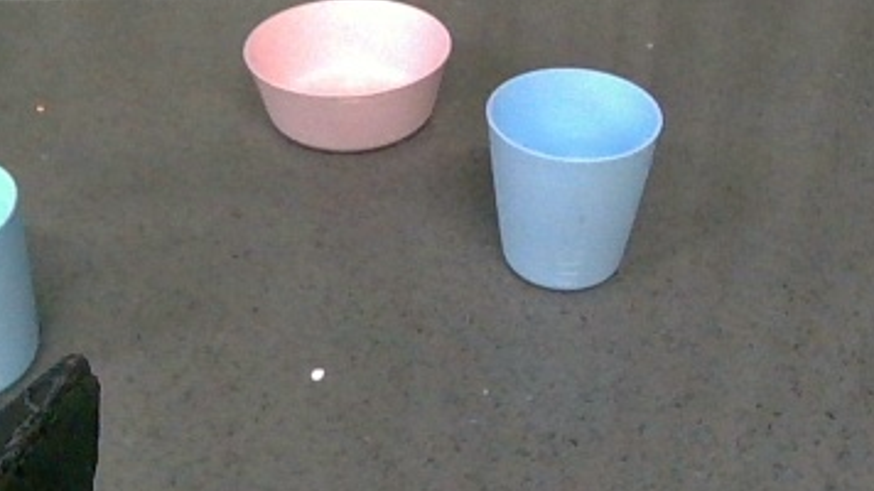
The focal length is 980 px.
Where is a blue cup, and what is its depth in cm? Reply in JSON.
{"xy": [573, 133], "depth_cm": 47.7}
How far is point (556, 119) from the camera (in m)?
0.474
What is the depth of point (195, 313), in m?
0.447
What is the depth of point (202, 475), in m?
0.372
